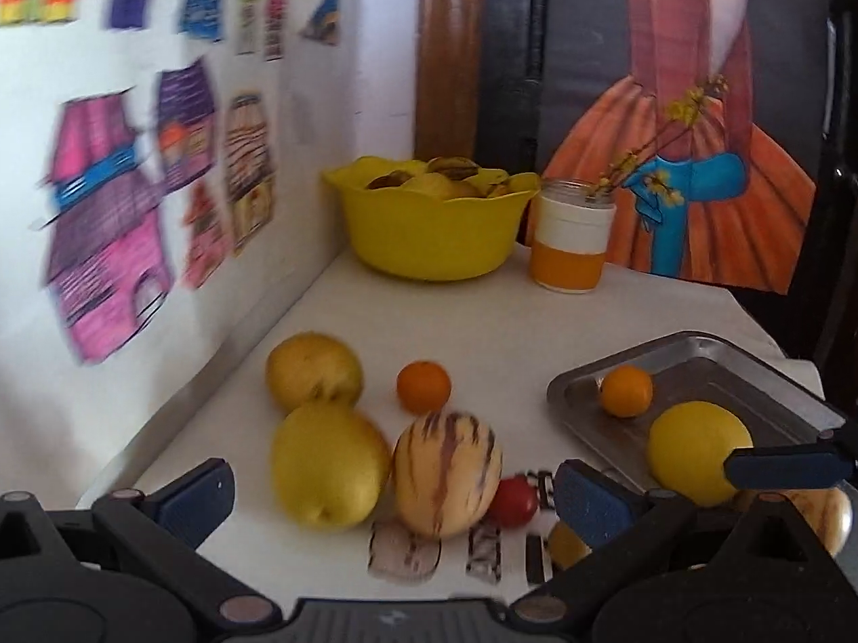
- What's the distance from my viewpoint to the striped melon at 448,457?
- 198mm
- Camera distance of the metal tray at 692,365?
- 354mm
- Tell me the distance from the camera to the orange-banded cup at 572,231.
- 455mm
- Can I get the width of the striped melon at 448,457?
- 45mm
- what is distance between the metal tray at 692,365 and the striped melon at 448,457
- 271mm
